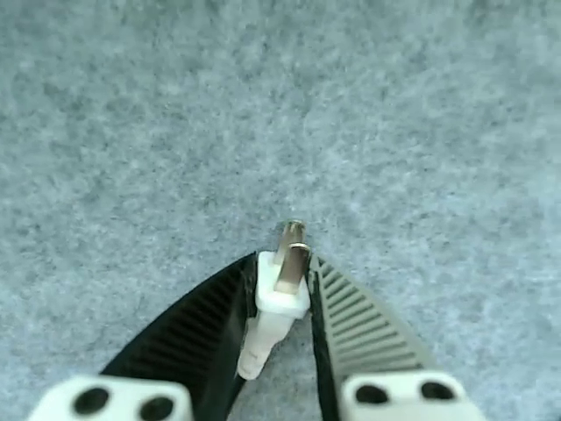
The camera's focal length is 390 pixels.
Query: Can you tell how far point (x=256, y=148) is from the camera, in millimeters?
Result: 110 mm
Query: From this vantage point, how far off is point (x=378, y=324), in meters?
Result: 0.094 m
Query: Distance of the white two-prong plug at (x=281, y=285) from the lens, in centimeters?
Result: 11.5 cm
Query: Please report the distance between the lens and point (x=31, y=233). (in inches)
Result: 4.8 in
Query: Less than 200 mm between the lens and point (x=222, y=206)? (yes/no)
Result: Yes
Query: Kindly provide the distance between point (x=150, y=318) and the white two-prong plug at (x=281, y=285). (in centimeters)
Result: 4.9 cm
